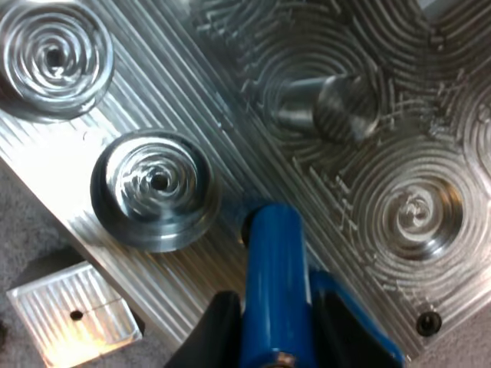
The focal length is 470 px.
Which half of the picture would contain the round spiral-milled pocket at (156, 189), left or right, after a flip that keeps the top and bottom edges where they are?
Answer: Right
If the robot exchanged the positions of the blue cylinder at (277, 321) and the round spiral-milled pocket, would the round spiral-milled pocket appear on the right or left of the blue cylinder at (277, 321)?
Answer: Right
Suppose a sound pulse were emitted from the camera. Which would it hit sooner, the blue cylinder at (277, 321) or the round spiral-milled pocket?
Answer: The blue cylinder
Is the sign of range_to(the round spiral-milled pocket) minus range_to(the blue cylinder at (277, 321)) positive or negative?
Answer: Positive
